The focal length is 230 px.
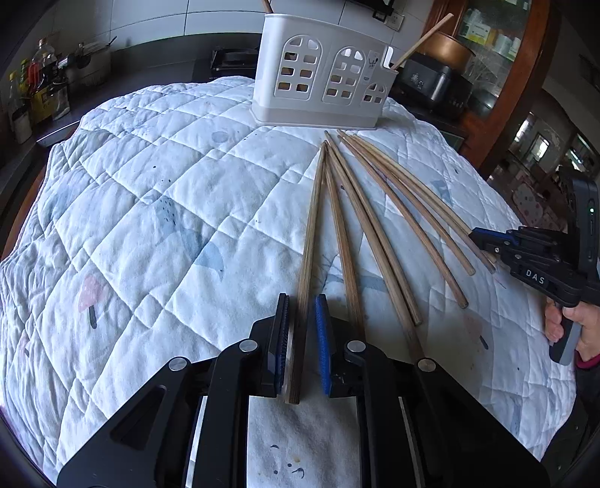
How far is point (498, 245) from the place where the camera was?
0.173 m

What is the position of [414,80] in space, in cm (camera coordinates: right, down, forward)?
(48.1, -69.6, 72.6)

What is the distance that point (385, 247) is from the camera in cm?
16.3

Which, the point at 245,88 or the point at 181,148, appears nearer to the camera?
the point at 181,148

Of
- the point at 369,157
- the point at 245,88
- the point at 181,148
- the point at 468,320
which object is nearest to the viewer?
the point at 468,320

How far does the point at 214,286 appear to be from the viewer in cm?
12.3

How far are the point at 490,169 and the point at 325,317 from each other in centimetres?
133.5

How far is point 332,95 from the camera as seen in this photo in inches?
9.77

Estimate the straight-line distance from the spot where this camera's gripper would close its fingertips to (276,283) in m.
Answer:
0.019

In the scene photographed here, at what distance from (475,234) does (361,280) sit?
0.157m

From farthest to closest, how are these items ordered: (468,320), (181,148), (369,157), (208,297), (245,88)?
(245,88) → (369,157) → (181,148) → (468,320) → (208,297)

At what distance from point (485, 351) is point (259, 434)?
17.4 centimetres

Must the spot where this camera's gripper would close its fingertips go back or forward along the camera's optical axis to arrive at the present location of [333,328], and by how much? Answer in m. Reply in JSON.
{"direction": "back", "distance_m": 0.044}

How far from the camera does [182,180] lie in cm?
17.0

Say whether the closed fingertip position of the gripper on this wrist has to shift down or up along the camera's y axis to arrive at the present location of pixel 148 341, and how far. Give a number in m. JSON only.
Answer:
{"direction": "down", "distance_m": 0.018}

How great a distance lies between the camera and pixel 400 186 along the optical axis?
22.3cm

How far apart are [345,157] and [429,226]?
115 millimetres

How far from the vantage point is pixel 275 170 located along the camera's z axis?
19.9 cm

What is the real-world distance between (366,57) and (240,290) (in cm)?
29.1

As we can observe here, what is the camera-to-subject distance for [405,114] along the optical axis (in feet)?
1.473

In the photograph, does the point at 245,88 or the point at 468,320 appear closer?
the point at 468,320

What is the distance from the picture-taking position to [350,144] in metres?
0.259

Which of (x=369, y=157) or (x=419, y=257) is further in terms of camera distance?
(x=369, y=157)

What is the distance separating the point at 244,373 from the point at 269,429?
0.172 ft

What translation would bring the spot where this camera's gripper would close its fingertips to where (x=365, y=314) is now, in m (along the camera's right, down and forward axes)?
(0.038, 0.008, 0.000)

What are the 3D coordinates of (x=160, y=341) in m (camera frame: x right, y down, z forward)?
(-0.075, 0.052, 0.097)

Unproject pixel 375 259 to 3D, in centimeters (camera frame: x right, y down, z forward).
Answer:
(5.2, 1.2, 16.0)
